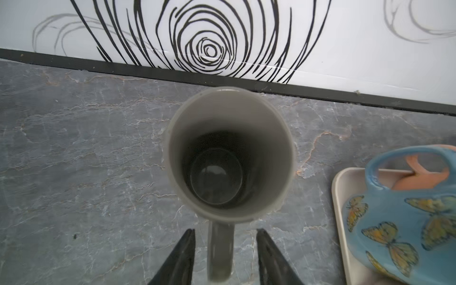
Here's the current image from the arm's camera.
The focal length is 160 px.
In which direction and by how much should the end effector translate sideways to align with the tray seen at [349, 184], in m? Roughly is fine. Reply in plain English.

Centering the tool tip on the tray seen at [349, 184] calls for a sideways translation of 0.17 m right.

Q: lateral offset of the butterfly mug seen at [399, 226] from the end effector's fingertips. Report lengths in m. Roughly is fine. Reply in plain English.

To be in line with the butterfly mug seen at [399, 226], the fingertips should slide 0.16 m right.

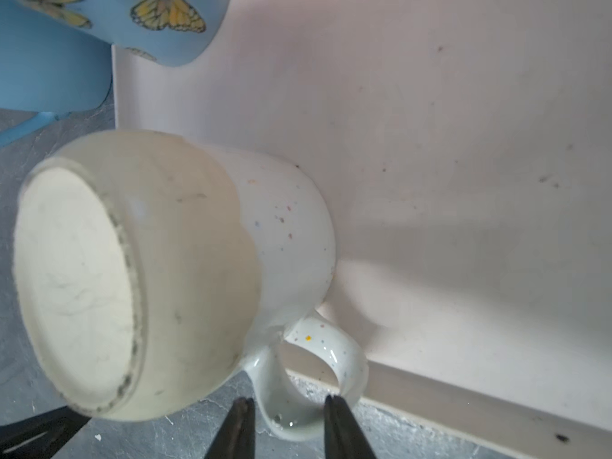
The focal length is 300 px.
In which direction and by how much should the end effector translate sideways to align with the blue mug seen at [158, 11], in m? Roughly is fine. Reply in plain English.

Centering the tool tip on the blue mug seen at [158, 11] calls for a sideways translation of 0.06 m left.

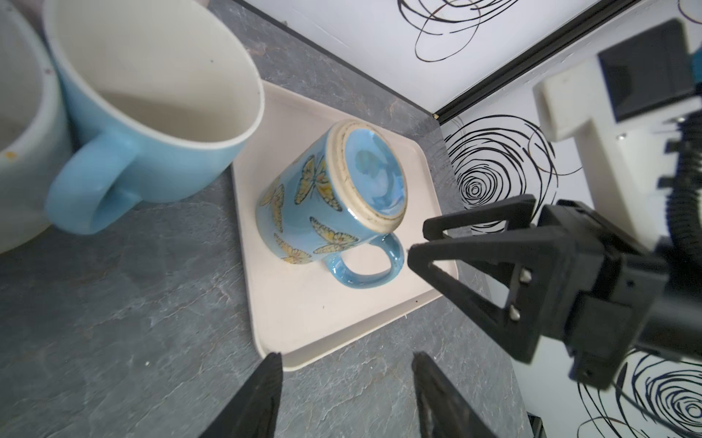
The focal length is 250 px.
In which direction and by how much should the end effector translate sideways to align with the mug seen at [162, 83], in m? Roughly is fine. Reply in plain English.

Centering the tool tip on the mug seen at [162, 83] calls for a sideways translation of 0.12 m left.

